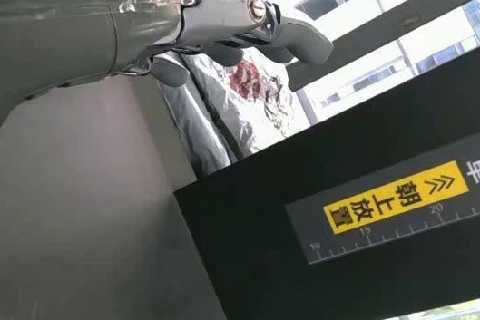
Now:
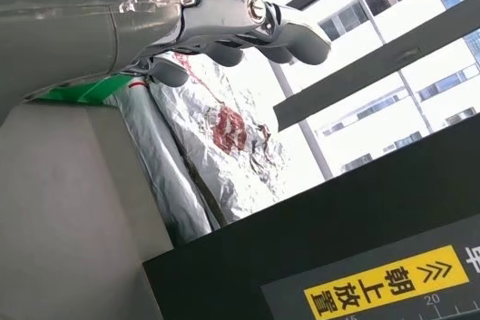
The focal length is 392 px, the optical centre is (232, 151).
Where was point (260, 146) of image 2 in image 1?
[273, 96]
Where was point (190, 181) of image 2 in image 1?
[211, 123]
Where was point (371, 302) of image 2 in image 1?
[383, 213]
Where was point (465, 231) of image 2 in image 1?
[466, 148]
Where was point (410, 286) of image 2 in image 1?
[418, 198]
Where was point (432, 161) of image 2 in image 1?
[441, 88]
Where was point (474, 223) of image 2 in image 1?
[475, 140]
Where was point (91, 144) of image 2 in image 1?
[124, 84]
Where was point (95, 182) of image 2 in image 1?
[130, 118]
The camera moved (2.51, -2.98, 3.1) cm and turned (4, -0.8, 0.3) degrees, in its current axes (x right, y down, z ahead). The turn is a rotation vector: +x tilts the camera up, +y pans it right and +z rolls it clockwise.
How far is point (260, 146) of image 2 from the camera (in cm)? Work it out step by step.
Same point in image 1: (273, 96)
Lens distortion: small
Without the rotation = (273, 96) rotated by (-4, 0.8, -0.3) degrees = (278, 123)
Parallax in y = 123 - 146 = -23 px
Pixels from centre = 123 - 151 = -28 px
Depth = (focal length × move down - pixels from centre × move ahead) / parallax = (392 × (-2.98) - (-28) × 3.1) / (-23) = (-1168.16 - (-86.8)) / (-23) = -1081.36 / (-23) = 47.0 cm
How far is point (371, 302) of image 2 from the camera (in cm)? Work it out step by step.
Same point in image 1: (383, 213)
Lens distortion: small
Without the rotation = (383, 213) rotated by (-4, 0.8, -0.3) degrees = (392, 241)
Parallax in y = 241 - 302 = -61 px
Pixels from centre = 241 - 151 = 90 px
Depth = (focal length × move down - pixels from centre × move ahead) / parallax = (392 × (-2.98) - 90 × 3.1) / (-61) = (-1168.16 - 279) / (-61) = -1447.16 / (-61) = 23.7 cm
